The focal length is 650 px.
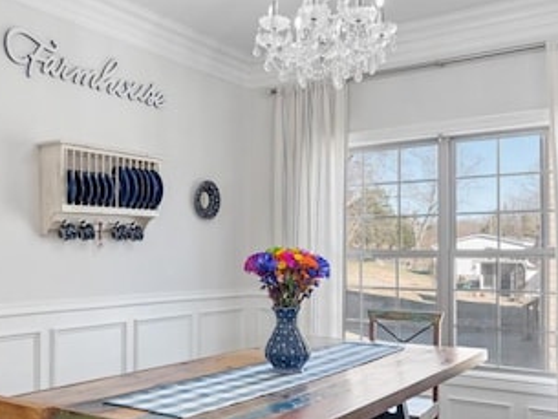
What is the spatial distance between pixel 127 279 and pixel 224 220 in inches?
43.0

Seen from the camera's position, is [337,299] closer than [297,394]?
No

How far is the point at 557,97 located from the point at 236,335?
2.68m

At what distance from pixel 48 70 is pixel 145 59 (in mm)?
827

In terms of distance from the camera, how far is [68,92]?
143 inches

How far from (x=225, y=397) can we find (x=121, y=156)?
2003 millimetres

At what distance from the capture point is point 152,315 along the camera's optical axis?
162 inches

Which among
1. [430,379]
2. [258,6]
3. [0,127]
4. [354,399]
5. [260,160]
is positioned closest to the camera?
[354,399]

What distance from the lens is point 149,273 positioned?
4125 millimetres

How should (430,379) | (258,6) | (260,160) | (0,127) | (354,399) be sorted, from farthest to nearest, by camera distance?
(260,160) → (258,6) → (0,127) → (430,379) → (354,399)

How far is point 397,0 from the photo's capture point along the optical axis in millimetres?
4044

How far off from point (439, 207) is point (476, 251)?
0.38m

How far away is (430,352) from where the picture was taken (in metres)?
3.15

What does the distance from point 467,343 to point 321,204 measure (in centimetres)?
135

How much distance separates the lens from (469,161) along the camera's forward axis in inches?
171

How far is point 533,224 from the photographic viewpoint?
4129 mm

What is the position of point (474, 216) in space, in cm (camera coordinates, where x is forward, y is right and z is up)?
(431, 126, -6)

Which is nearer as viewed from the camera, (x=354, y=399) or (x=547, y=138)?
(x=354, y=399)

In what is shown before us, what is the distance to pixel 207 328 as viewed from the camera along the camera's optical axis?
4.60 m

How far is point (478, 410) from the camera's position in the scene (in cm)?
411

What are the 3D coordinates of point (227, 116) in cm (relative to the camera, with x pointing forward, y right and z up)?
(493, -39, 69)

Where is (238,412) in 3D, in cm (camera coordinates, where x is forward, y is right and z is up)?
(192, -12, -61)

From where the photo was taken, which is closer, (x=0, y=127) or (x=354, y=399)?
(x=354, y=399)
